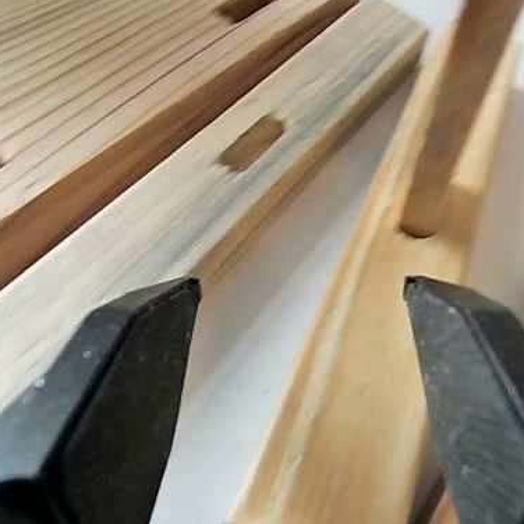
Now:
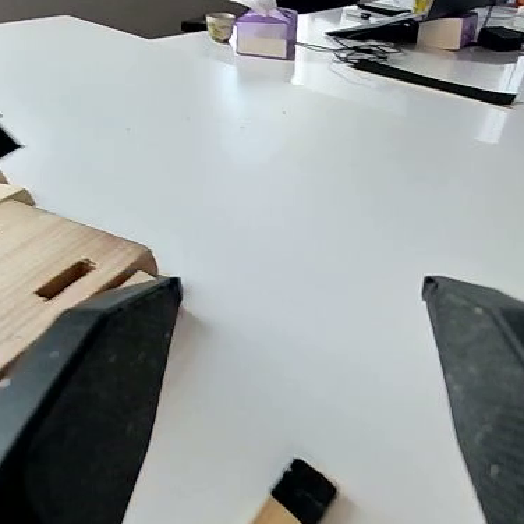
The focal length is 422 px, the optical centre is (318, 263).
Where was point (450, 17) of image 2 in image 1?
out of view
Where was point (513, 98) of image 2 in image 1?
out of view
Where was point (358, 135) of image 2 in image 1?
out of view
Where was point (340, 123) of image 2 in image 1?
out of view
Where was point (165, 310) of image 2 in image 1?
on the gripper
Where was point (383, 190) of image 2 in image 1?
out of view
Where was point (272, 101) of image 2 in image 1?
out of view
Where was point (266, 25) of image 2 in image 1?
out of view
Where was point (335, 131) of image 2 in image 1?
out of view
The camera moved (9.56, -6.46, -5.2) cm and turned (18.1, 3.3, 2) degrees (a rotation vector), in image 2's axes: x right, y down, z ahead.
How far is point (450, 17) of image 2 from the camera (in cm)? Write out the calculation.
In image 1: out of view, so can't triangulate
Estimated depth ≈ 87.2 cm
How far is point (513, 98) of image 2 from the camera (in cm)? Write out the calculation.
In image 1: out of view, so can't triangulate
Estimated depth ≈ 65.7 cm
